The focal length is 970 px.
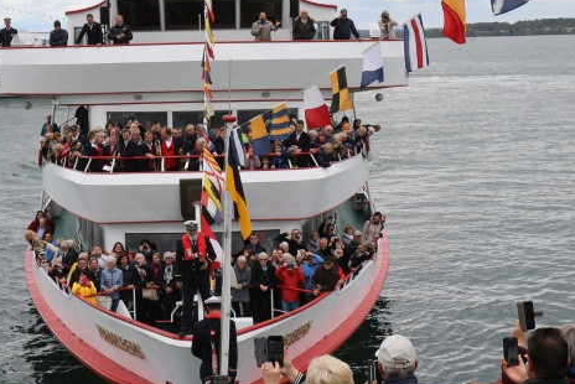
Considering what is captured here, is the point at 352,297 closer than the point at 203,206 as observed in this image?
No

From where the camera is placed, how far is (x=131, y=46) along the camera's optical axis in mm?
17176

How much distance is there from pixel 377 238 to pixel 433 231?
13.2 metres

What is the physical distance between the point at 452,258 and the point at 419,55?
15.9 m

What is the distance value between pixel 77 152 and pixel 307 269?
14.7 ft

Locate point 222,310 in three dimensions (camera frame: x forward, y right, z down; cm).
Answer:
(1170, -79, 144)

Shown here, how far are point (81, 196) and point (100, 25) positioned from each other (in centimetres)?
448

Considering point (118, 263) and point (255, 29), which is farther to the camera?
point (255, 29)

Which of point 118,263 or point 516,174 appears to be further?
point 516,174

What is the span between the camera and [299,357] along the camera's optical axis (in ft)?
48.7

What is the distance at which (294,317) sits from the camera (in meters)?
14.0

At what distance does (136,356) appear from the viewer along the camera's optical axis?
45.1 ft

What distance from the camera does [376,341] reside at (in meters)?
19.5

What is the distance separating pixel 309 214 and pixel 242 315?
7.05 feet

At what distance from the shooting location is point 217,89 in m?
17.8

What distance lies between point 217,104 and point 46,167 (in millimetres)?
3707

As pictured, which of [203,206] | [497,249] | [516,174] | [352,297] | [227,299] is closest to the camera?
[227,299]

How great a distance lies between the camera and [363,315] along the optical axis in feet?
58.9

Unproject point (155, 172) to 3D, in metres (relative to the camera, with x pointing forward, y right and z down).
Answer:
(15.82, -2.18, -0.32)

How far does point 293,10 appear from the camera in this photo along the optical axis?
795 inches

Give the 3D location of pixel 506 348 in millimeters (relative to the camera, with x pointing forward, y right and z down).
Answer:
(7182, 1567, 1138)

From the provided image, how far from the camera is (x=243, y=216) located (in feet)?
38.4

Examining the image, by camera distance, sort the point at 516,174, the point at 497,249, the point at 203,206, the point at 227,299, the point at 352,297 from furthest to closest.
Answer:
1. the point at 516,174
2. the point at 497,249
3. the point at 352,297
4. the point at 203,206
5. the point at 227,299
